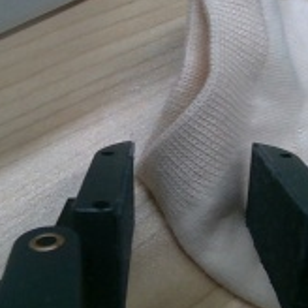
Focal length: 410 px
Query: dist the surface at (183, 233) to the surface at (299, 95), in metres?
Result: Looks like 0.051 m.
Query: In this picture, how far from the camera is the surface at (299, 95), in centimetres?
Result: Maybe 11.1 cm.
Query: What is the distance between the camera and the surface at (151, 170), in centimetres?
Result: Around 9.8 cm.
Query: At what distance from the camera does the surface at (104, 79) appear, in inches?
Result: The surface at (104, 79) sits about 5.2 in away.
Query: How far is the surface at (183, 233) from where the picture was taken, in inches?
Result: That's 3.8 in.
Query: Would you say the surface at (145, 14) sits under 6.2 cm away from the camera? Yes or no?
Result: no
